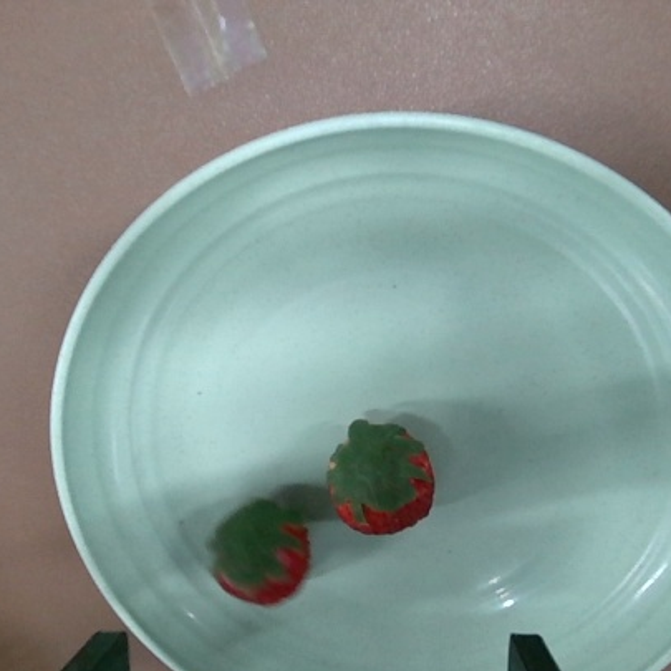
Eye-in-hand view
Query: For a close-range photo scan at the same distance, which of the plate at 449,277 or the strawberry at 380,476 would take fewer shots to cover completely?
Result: the strawberry
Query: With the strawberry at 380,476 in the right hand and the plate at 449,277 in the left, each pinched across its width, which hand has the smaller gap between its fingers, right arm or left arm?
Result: right arm
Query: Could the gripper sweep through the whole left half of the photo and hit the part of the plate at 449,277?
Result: no
